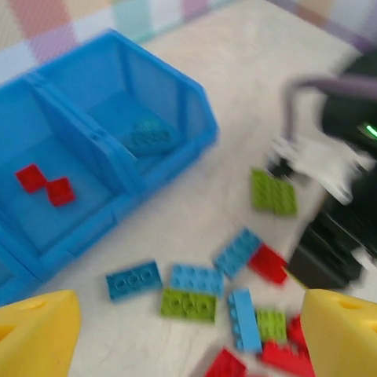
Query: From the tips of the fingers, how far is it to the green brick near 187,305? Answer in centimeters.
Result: About 28.1 cm
